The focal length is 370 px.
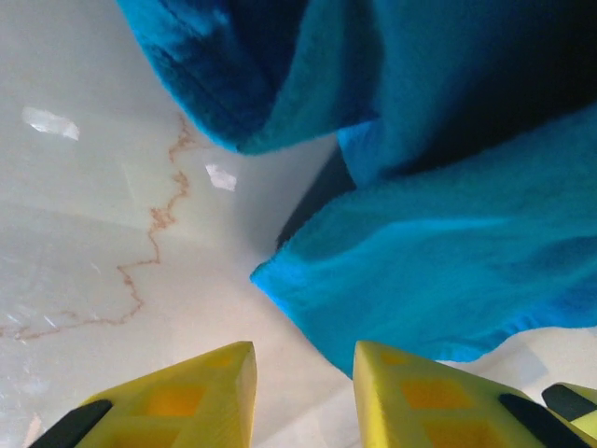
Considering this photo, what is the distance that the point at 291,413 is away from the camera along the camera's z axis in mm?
202

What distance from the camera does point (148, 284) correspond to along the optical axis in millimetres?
107

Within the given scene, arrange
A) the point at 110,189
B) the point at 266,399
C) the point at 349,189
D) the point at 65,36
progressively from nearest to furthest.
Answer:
1. the point at 65,36
2. the point at 110,189
3. the point at 349,189
4. the point at 266,399

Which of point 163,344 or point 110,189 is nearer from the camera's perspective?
point 110,189

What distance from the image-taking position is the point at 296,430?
0.733 ft

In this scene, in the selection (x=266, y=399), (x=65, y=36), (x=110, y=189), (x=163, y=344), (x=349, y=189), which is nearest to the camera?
(x=65, y=36)

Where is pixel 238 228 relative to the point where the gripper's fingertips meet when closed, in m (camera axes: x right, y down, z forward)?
(-0.019, -0.034, 0.009)

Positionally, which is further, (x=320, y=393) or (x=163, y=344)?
(x=320, y=393)

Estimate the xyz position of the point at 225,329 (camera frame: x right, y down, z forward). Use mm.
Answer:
(-27, 38, 132)

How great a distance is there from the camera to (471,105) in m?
0.087

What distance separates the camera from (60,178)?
79 millimetres

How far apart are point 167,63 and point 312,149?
4.1cm

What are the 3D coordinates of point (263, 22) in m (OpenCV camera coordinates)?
(-0.006, -0.035, 0.064)

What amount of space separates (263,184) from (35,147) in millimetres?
49

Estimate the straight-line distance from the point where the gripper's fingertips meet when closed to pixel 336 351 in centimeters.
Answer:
5.8

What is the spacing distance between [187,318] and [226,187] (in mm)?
54

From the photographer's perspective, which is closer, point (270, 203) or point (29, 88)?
point (29, 88)

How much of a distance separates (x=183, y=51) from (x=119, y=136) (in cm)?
2.6

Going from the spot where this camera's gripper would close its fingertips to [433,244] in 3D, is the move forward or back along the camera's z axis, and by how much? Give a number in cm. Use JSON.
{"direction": "forward", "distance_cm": 2.5}

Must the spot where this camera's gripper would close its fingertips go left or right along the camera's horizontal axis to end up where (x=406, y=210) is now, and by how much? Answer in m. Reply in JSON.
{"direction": "right", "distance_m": 0.026}

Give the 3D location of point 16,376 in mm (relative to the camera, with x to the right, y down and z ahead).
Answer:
(-90, 49, 116)

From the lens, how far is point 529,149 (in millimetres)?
91

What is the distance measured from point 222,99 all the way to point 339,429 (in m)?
0.247

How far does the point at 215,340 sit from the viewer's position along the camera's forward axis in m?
0.135

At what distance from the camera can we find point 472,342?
192 millimetres

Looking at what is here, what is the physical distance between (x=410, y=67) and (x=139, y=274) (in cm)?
8.7

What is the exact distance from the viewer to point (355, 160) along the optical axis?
0.313ft
